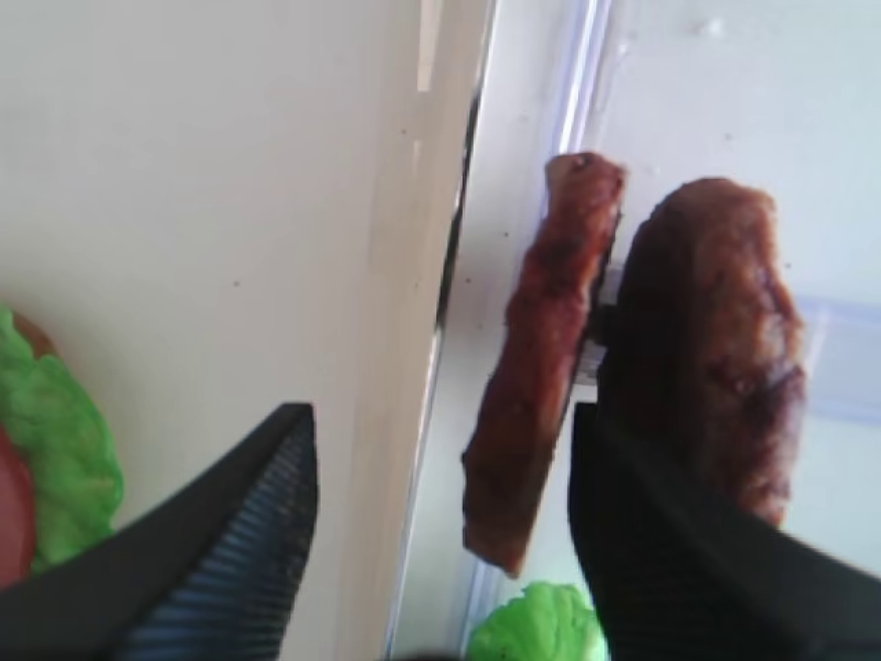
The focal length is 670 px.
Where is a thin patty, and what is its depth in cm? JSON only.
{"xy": [540, 353], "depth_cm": 10.7}
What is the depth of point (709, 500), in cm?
8.5
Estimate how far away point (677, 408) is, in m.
0.117
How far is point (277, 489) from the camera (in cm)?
9.6
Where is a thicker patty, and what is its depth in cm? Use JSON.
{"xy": [716, 344], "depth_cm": 10.5}
